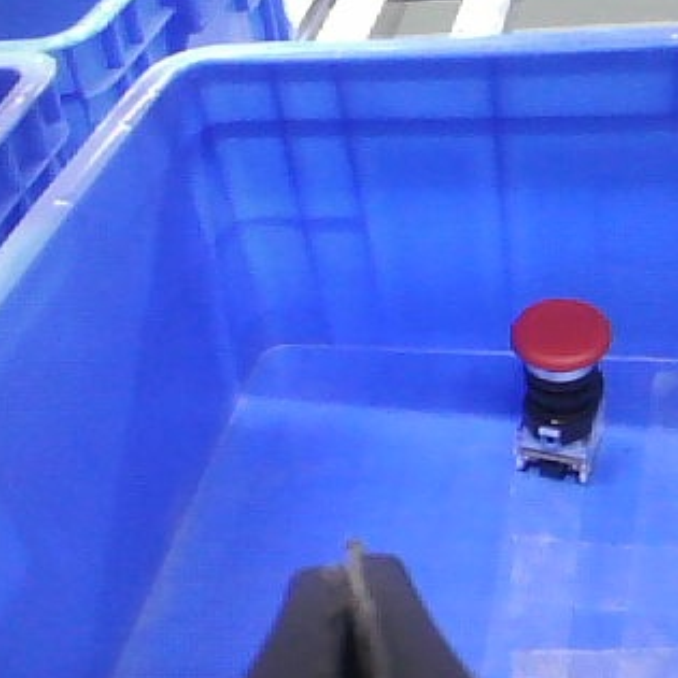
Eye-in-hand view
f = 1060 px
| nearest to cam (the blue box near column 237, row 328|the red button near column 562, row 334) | red button |
